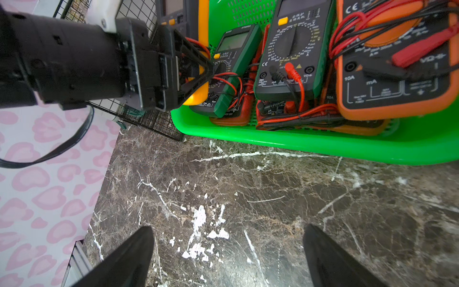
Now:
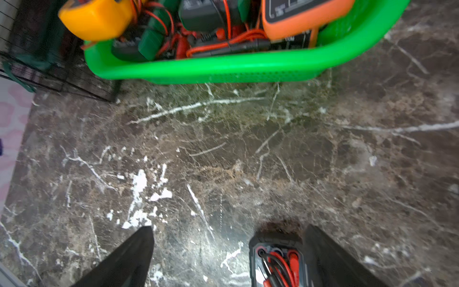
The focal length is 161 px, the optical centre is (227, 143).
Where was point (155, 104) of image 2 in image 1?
[216, 147]
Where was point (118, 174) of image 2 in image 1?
[181, 205]
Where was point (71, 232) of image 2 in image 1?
hidden
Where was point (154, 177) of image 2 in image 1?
[213, 215]
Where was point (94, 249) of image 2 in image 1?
[157, 269]
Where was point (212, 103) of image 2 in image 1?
[271, 154]
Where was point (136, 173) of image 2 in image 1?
[197, 208]
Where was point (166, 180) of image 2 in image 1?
[224, 221]
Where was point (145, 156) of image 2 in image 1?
[206, 194]
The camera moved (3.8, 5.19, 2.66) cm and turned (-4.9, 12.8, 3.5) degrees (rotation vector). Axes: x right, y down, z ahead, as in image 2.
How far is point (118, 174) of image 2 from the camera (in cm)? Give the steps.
In image 1: (181, 205)
Lens distortion: small
Corrected for the turn = (181, 205) rotated by (4.9, -12.8, -3.5) degrees = (145, 198)
Disparity in x = 145 - 118 = 27 px
Pixels from centre = 145 - 227 = -82 px
Depth = (focal length * move right - pixels from centre * move ahead) / disparity = (161 * 3.8 - (-82) * 2.66) / 27 = (611.8 - (-218.12)) / 27 = 829.92 / 27 = 30.7 cm
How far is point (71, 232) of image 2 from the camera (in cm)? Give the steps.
In image 1: hidden, so can't triangulate
Depth by eye: about 33.9 cm
